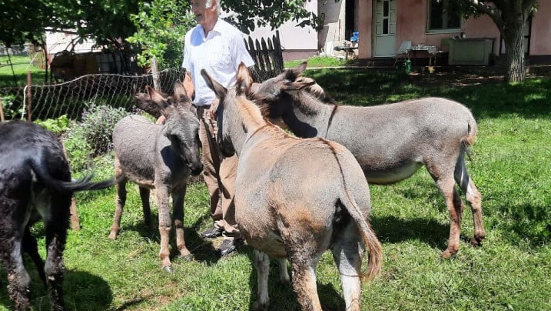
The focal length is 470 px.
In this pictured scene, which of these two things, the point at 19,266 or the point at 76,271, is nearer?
the point at 19,266

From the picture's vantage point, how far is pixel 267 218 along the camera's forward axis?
2.99m

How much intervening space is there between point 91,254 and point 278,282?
2092mm

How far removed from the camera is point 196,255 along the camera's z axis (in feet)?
16.2

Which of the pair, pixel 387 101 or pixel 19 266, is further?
pixel 387 101

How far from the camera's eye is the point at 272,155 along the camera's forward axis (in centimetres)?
320

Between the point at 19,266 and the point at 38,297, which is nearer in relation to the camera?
the point at 19,266

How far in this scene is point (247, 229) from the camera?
3.17 m

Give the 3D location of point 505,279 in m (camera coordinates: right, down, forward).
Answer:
(1.97, 1.06, 3.93)

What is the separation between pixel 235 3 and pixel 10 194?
309 inches

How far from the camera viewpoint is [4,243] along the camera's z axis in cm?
328

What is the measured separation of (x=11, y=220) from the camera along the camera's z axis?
10.8 ft

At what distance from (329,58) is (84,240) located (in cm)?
1905

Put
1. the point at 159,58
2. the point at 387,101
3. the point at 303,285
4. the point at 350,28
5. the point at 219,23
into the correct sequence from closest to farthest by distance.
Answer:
the point at 303,285 < the point at 219,23 < the point at 159,58 < the point at 387,101 < the point at 350,28

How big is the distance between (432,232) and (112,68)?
10.9 m

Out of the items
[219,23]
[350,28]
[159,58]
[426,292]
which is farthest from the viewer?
[350,28]

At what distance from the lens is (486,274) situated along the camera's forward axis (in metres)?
4.07

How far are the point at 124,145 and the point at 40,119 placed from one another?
4.18 m

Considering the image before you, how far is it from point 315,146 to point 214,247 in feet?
8.29

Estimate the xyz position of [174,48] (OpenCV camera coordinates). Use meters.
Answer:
(-1.72, -1.83, 8.07)

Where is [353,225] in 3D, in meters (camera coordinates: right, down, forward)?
(0.48, 0.43, 2.84)

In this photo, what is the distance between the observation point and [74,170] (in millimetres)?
6910

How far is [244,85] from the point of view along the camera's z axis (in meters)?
4.12
